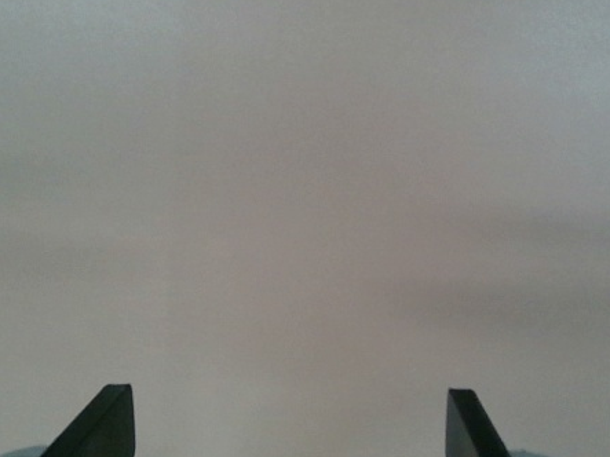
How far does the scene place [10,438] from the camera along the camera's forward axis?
2.069 feet

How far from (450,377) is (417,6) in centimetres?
39.3

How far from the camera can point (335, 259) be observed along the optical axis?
1.834 feet

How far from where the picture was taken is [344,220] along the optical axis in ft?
1.796

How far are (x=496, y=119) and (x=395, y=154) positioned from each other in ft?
0.345

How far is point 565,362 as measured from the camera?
580 mm

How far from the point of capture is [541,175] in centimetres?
52.7

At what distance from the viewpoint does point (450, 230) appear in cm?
54.6

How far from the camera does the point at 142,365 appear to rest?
60.0 centimetres

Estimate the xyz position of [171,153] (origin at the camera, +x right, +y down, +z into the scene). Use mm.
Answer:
(-133, -75, 536)

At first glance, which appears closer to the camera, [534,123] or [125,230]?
[534,123]

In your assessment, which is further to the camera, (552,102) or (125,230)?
(125,230)

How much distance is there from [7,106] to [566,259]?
0.588 meters

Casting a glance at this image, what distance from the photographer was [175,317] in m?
0.583

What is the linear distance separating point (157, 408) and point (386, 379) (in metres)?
0.259

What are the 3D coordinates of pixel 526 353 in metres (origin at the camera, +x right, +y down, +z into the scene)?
(0.244, 0.137, 0.579)

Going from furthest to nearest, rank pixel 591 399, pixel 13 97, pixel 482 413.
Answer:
1. pixel 591 399
2. pixel 13 97
3. pixel 482 413

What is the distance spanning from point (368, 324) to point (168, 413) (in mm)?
248

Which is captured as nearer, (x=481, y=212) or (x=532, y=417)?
(x=481, y=212)

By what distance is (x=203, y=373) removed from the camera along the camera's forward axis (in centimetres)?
60.0

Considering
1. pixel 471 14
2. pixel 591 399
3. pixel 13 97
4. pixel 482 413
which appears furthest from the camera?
pixel 591 399

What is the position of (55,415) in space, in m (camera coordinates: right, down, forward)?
(-0.281, 0.210, 0.621)

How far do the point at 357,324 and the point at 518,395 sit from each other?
0.665ft
